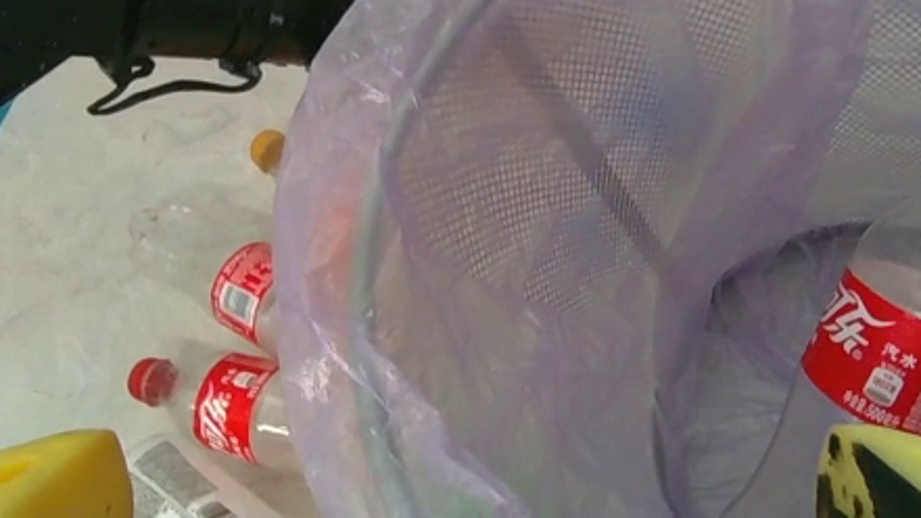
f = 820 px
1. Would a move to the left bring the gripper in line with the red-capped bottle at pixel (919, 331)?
No.
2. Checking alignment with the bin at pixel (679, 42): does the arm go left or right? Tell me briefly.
From what I can see, right.
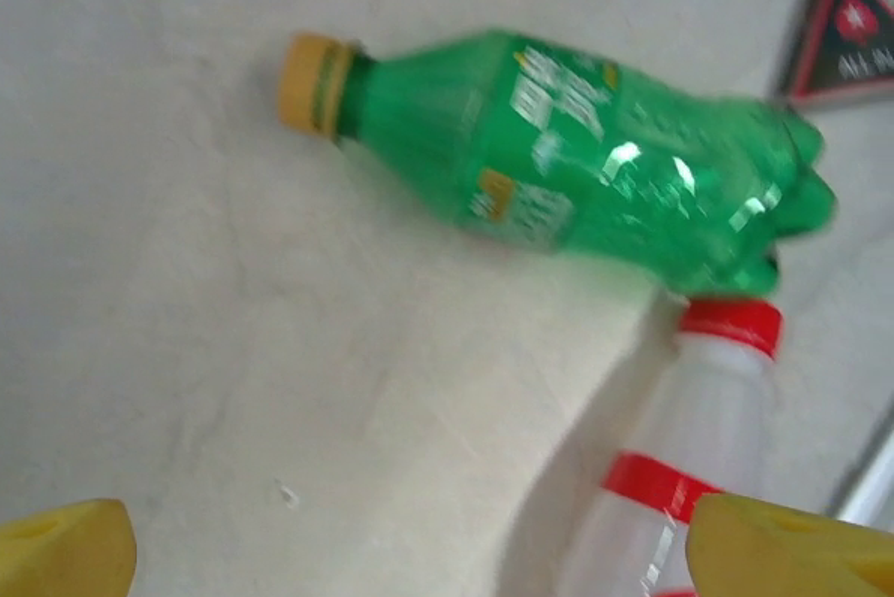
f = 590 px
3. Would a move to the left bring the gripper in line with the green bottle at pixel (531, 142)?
No.
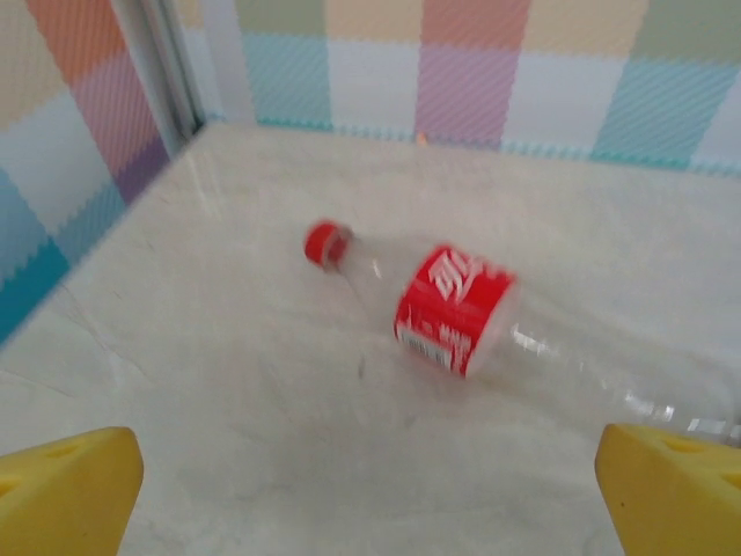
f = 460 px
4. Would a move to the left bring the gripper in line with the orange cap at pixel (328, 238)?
Yes.
